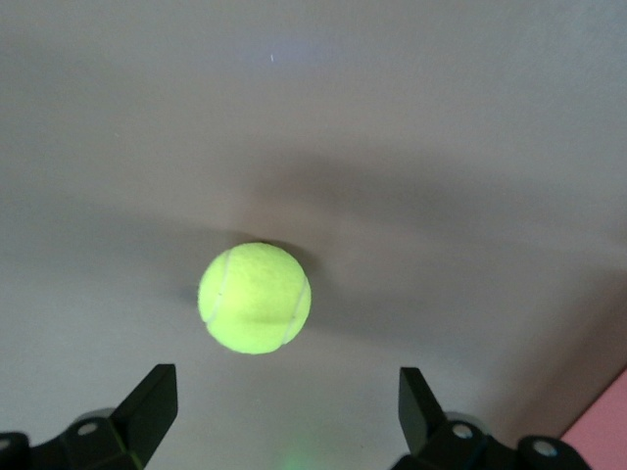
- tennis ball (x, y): x=255, y=298
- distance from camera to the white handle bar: not found
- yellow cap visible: no
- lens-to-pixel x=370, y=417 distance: 0.282 m
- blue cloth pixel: can't see any blue cloth
